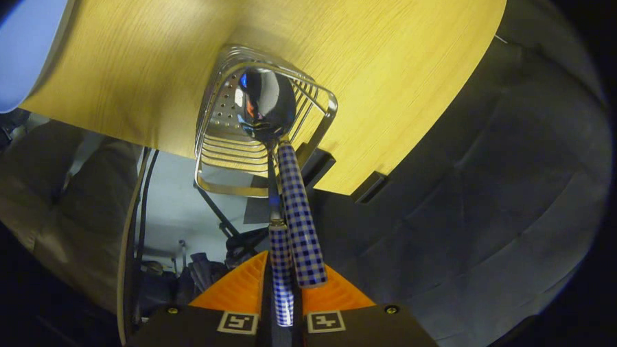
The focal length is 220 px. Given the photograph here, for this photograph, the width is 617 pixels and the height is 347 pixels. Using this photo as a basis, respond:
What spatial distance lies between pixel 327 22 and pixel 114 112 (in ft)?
0.84

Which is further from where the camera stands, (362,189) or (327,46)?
(362,189)

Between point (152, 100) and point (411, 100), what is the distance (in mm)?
343

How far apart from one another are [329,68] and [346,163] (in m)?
0.17

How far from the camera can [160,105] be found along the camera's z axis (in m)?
0.18

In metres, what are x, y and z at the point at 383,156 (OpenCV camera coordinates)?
(0.131, -0.033, 0.366)

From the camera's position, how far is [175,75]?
6.54 inches

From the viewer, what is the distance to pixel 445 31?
20.6cm

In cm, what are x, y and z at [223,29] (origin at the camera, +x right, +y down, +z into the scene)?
(-7.6, -15.4, 15.1)

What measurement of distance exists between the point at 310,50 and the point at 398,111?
0.569 feet

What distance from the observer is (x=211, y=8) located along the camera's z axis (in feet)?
0.42

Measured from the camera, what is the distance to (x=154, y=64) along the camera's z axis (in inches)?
5.86

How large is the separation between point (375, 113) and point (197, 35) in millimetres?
248

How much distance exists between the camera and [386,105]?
28.3 cm

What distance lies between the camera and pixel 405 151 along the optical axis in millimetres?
381

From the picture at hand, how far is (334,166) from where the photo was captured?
33.9 cm

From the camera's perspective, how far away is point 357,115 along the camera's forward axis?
0.922ft

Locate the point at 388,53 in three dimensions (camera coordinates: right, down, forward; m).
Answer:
(0.103, -0.165, 0.220)

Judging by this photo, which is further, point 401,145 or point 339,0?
point 401,145

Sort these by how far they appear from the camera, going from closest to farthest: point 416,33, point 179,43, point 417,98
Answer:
point 179,43 → point 416,33 → point 417,98

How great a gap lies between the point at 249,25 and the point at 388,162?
0.33 meters

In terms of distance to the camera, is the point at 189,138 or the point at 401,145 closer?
the point at 189,138

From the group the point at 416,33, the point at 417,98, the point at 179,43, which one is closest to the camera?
the point at 179,43
